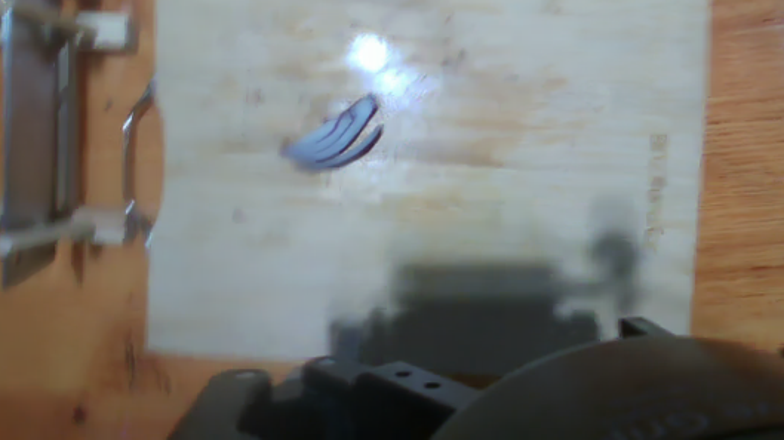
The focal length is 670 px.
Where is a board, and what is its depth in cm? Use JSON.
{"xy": [500, 233], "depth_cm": 41.1}
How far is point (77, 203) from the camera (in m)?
0.432
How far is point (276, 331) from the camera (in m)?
0.421
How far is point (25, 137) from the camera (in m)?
0.361
